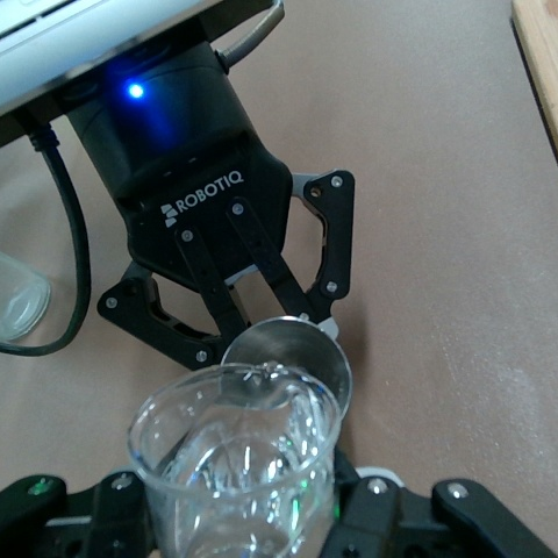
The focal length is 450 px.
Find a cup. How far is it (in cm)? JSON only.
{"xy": [286, 340], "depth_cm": 18.3}
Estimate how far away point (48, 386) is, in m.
0.374
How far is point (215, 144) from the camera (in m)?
0.172
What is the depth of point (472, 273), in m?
0.271
